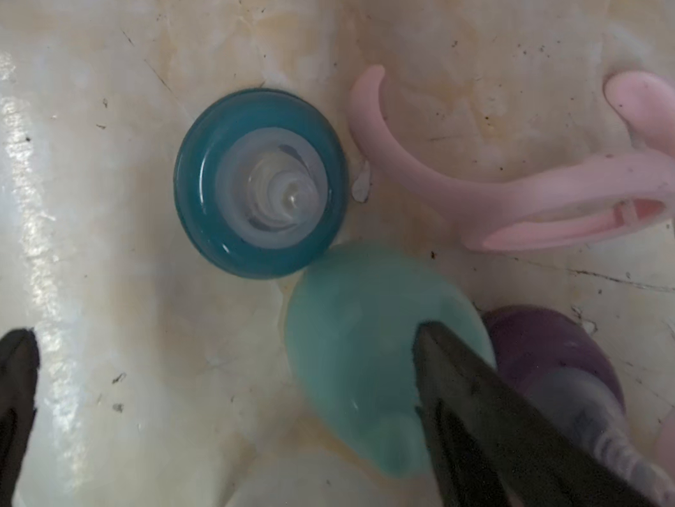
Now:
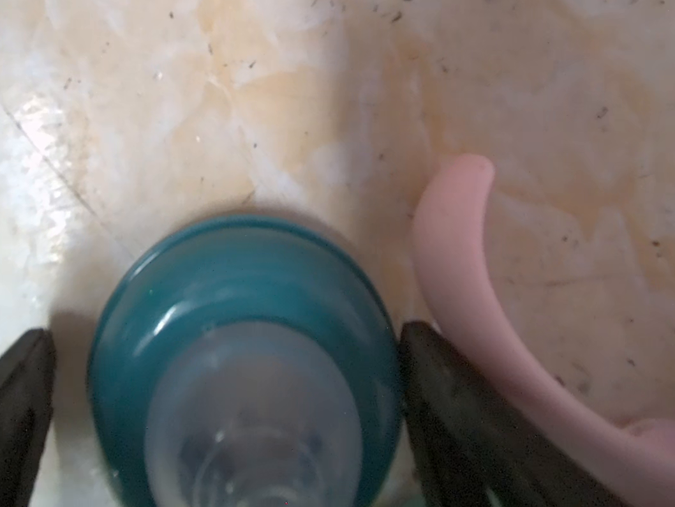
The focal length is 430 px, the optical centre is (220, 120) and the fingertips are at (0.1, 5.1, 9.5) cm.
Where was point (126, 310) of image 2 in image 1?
[192, 143]
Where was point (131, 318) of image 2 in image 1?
[196, 145]
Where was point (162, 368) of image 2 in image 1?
[224, 153]
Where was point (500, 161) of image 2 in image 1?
[397, 69]
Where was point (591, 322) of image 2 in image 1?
[454, 161]
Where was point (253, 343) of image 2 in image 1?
[269, 136]
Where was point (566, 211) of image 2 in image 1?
[437, 98]
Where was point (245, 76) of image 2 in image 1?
[259, 17]
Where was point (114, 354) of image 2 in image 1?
[188, 169]
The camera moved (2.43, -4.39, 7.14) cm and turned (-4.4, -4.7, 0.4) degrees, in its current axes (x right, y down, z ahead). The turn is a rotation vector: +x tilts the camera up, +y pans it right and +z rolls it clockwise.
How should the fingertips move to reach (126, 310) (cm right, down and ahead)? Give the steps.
In image 1: (192, 143)
Lens distortion: small
Corrected for the turn = (192, 143) rotated by (4.4, 4.7, -0.4) degrees = (227, 110)
Disparity in y = 110 − 310 = -200 px
Pixels from centre = 110 − 120 = -10 px
Depth = (focal length × move down − pixels from centre × move ahead) / disparity = (430 × (-4.39) − (-10) × 7.14) / (-200) = (-1887.7 − (-71.4)) / (-200) = -1816.3 / (-200) = 9.1 cm
Right of the camera ≈ -2.0 cm
Down from the camera ≈ 3.8 cm
Offset = (right, down, depth) − fingertips = (-2.0, 3.8, 9.1) − (0.1, 5.1, 9.5) = (-2.1, -1.3, -0.4) cm
Between the fingers? maybe
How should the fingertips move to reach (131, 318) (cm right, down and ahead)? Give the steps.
In image 1: (196, 145)
Lens distortion: small
Corrected for the turn = (196, 145) rotated by (4.4, 4.7, -0.4) degrees = (231, 112)
Disparity in y = 112 − 318 = -206 px
Pixels from centre = 112 − 120 = -8 px
Depth = (focal length × move down − pixels from centre × move ahead) / disparity = (430 × (-4.39) − (-8) × 7.14) / (-206) = (-1887.7 − (-57.12)) / (-206) = -1830.58 / (-206) = 8.9 cm
Right of the camera ≈ -1.9 cm
Down from the camera ≈ 3.8 cm
Offset = (right, down, depth) − fingertips = (-1.9, 3.8, 8.9) − (0.1, 5.1, 9.5) = (-2.0, -1.3, -0.6) cm
Between the fingers? maybe
